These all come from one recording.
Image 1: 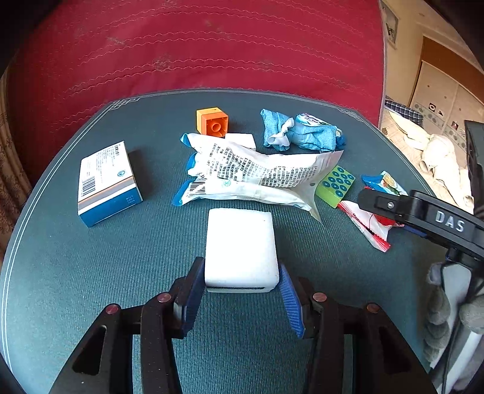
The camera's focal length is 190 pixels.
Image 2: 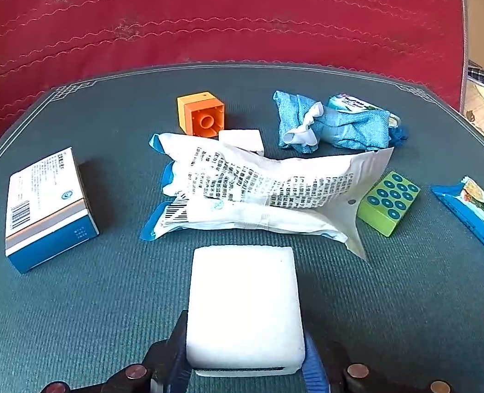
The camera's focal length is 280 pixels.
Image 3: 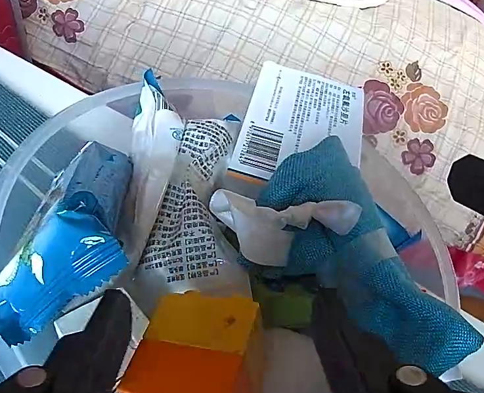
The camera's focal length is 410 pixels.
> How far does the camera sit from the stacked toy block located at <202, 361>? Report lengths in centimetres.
10.3
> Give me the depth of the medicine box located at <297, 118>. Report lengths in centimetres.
20.7
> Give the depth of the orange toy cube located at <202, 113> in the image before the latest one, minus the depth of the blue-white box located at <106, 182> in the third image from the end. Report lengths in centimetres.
10.2
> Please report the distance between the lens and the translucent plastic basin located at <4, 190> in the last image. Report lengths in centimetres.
15.0
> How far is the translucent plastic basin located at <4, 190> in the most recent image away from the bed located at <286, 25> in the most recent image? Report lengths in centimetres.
79.9
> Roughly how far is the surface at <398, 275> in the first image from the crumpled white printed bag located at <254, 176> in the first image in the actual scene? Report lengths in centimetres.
17.7
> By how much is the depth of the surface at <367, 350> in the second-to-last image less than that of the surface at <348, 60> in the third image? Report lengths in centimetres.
73.3
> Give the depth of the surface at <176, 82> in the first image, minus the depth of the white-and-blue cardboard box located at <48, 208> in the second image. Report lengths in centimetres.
27.6
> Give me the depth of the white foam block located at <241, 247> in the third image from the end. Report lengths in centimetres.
10.9
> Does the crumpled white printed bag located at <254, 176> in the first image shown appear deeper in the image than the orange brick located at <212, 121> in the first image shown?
No
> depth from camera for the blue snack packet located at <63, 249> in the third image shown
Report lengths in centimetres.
10.7
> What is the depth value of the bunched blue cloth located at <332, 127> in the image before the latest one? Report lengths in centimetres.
23.6
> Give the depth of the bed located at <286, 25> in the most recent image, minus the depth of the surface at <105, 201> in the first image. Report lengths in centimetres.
70.1
